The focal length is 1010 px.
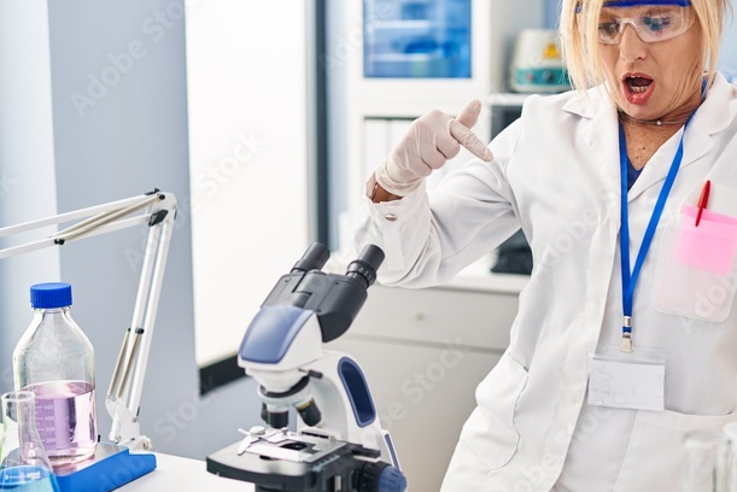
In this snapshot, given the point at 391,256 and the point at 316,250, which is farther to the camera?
the point at 391,256

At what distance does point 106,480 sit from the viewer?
4.74 feet

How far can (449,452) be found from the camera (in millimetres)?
2944

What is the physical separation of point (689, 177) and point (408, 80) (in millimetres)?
1587

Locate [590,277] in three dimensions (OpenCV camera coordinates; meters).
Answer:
(0.35, 0.05, 1.58)

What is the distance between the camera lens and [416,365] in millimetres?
2928

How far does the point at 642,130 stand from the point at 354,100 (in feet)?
5.25

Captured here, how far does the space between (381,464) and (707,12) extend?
857mm

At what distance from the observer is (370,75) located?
313cm

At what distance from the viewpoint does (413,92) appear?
3.03 metres

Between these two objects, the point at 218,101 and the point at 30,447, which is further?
the point at 218,101

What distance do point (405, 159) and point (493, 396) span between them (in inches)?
17.4

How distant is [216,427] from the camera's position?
3.14 meters

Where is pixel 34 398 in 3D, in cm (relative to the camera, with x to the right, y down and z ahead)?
(-42, 19, 132)

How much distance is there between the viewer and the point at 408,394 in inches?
117

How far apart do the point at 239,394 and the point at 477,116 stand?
79.5 inches

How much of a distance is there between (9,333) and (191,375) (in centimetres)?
57

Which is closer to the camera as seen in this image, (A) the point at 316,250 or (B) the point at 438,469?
(A) the point at 316,250

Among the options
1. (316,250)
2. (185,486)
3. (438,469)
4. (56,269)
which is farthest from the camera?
(438,469)

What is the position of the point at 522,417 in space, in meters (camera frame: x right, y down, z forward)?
(0.25, 0.28, 1.60)

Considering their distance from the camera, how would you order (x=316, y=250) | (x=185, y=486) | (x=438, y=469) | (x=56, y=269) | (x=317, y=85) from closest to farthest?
(x=316, y=250), (x=185, y=486), (x=56, y=269), (x=438, y=469), (x=317, y=85)

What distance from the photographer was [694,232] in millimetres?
1492

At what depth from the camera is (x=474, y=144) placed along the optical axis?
145 cm
